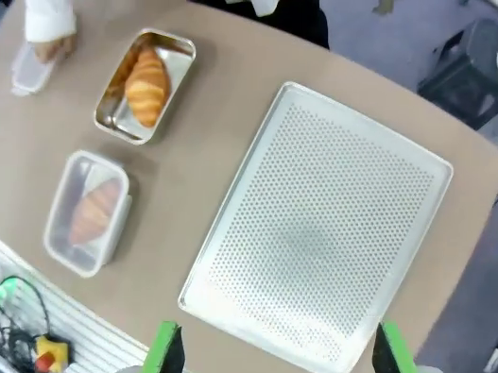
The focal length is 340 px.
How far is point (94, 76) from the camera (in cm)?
53.4
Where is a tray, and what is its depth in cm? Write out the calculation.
Location: (332, 202)
Edge pixels: (260, 348), (372, 120)
Span in pixels = sqrt((372 - 260)^2 + (348 - 120)^2) = 254 px
Actual span: about 41.3 cm
Depth = focal length * actual span / span in pixels = 340 * 41.3 / 254 = 55.3 cm
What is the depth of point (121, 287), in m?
0.559
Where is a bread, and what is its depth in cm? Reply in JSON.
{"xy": [147, 84], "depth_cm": 48.3}
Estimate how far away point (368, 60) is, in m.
1.385
